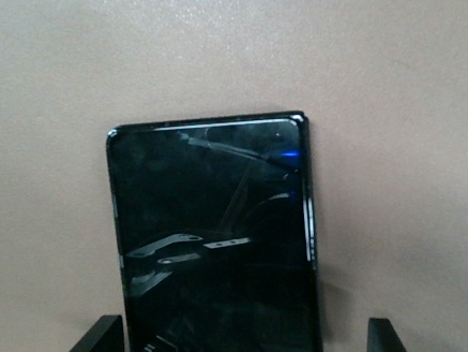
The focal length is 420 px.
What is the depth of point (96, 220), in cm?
16.1
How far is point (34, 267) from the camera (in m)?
0.165
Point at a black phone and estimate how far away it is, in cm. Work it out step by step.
Pixel: (213, 193)
Opposite edges: (123, 284), (316, 271)
Size in the image = sqrt((316 - 123)**2 + (284 - 271)**2) = 193 px
Actual size ~ 7.2 cm
Distance from the camera = focal length * actual size / size in the image = 420 * 7.2 / 193 = 15.7 cm
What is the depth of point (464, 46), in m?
0.147
